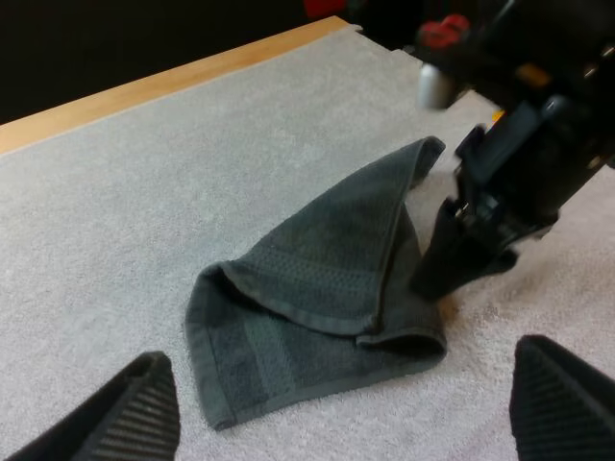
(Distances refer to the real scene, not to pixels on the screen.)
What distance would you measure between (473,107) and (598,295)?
0.28 m

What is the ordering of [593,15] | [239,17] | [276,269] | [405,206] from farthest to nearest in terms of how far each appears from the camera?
[239,17] > [405,206] > [276,269] > [593,15]

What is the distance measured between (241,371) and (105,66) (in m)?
0.49

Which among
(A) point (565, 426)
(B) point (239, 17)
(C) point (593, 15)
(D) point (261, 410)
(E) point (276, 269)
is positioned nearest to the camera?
(A) point (565, 426)

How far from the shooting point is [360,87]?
712 mm

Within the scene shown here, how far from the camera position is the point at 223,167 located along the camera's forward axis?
0.59 m

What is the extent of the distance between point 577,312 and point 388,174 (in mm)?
205

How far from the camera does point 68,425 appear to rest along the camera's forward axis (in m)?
0.07

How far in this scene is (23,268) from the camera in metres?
0.49

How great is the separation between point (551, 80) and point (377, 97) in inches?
16.59

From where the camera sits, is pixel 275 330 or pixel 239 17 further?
pixel 239 17

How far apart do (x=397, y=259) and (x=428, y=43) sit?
0.24m

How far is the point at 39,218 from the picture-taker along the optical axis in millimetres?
530

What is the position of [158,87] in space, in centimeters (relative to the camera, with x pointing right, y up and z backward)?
(-18.7, 17.8, -68.4)

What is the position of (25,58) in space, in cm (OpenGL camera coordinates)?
(-35.5, 22.2, -71.3)

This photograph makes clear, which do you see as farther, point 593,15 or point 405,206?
point 405,206

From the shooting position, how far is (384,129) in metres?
0.66

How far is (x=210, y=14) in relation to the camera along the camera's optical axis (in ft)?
2.71

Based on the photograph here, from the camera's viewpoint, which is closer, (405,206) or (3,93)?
(405,206)

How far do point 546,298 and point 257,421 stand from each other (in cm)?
27.2

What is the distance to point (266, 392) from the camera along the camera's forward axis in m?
0.43

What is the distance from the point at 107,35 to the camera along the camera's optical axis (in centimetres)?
75.5

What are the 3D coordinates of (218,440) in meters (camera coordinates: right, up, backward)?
(-0.069, -0.137, -0.405)
